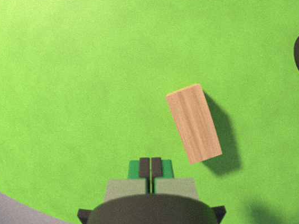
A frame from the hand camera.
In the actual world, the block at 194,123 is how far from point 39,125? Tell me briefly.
About 0.310m apart.

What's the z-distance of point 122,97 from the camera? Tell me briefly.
The depth is 0.281m.

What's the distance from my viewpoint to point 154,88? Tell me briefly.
Somewhere near 0.270m.

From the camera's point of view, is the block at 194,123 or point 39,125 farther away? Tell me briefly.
I'd go with point 39,125.

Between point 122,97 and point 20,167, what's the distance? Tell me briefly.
roughly 0.354m

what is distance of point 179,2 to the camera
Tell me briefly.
I'd say 0.239m.

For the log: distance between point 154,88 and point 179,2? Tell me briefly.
Best guess: 0.148m.

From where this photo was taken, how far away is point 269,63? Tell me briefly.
The camera is 0.231m from point 269,63.

